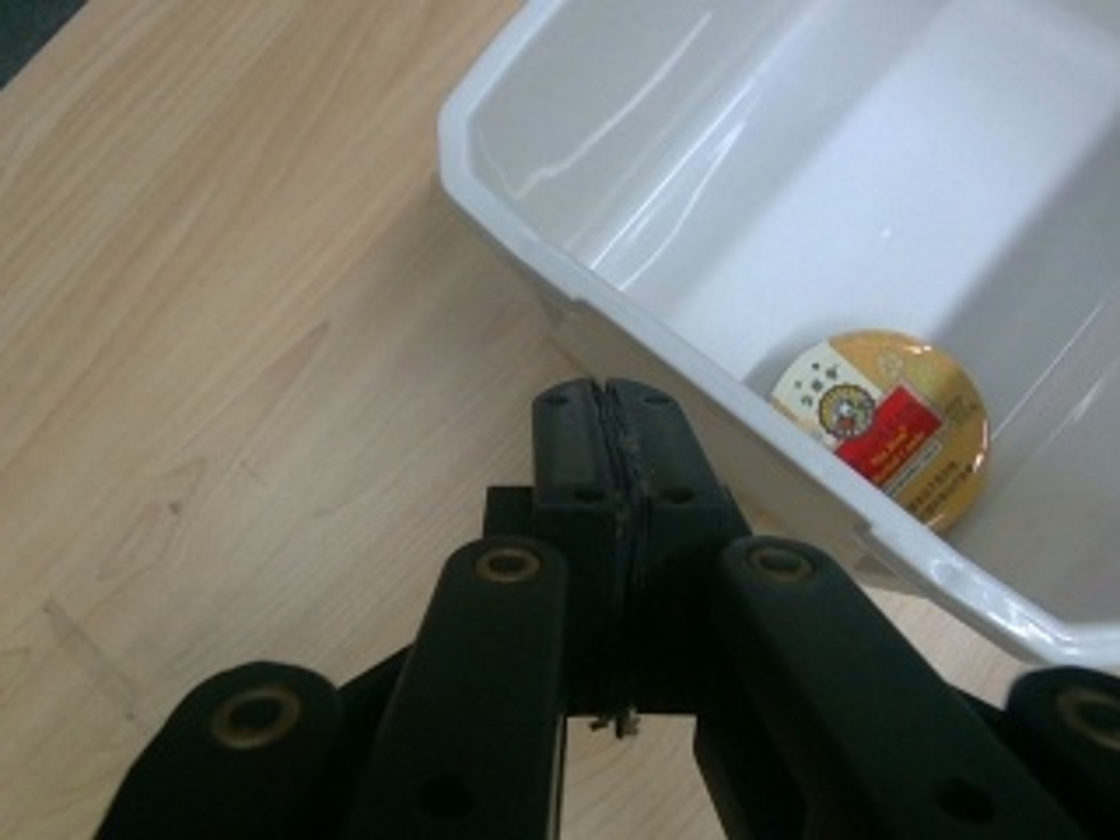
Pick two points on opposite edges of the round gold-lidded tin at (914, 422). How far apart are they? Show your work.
Actual size ≈ 6.4 cm
Opposite edges: (818, 347), (983, 477)
Size in pixels = √((983 − 818)² + (477 − 347)²) = 210 px
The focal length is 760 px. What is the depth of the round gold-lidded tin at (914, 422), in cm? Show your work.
Depth = focal length × actual size ÷ size in pixels = 760 × 6.4 ÷ 210 = 23.2 cm
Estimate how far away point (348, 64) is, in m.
0.317
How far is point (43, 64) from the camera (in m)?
0.338
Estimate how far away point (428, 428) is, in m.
0.286
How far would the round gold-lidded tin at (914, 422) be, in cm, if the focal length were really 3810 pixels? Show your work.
Depth = focal length × actual size ÷ size in pixels = 3810 × 6.4 ÷ 210 = 116.1 cm
